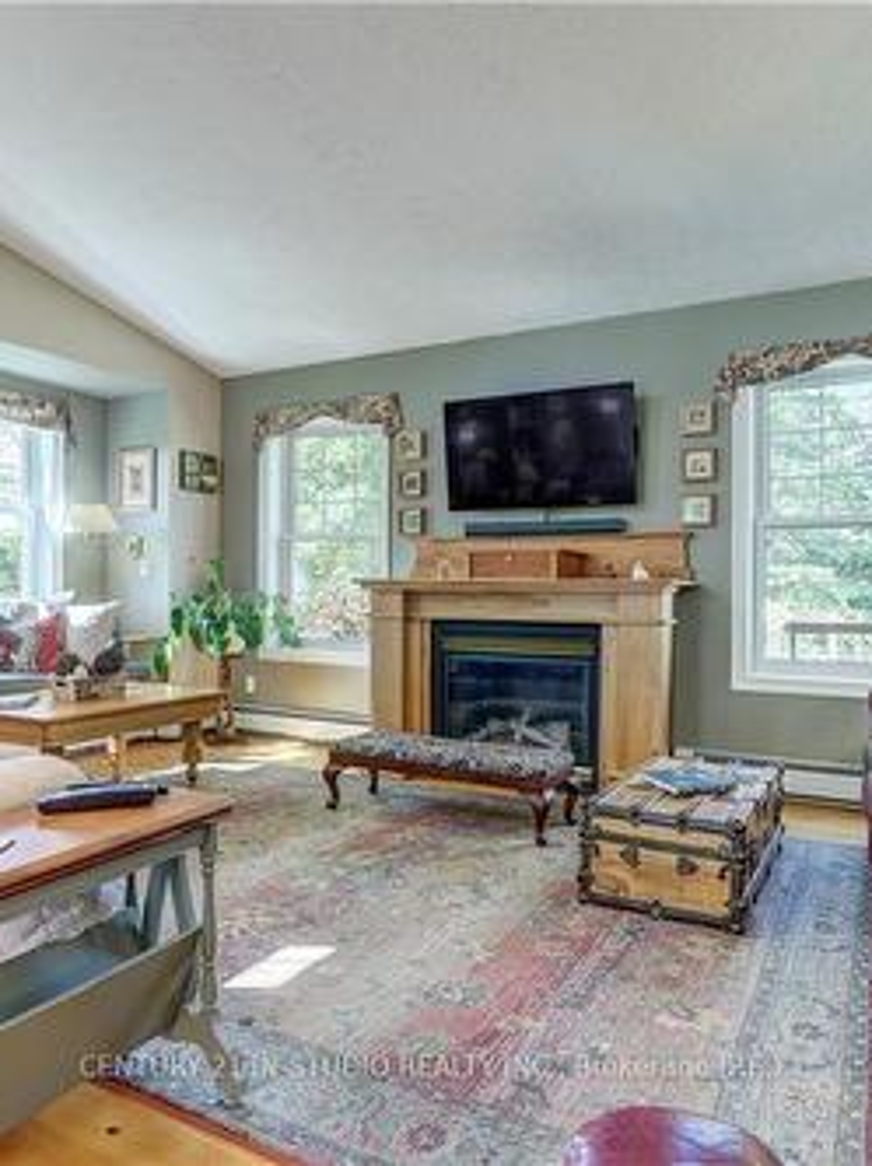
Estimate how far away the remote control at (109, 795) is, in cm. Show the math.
Edges: (36, 802), (168, 790)
Physical size parallel to the image plane: about 26.5 cm
Apparent size = sqrt((168 - 36)^2 + (802 - 790)^2) = 133 px
Focal length: about 850 px
Distance = focal length * physical size / apparent size = 850 * 26.5 / 133 = 169.4 cm
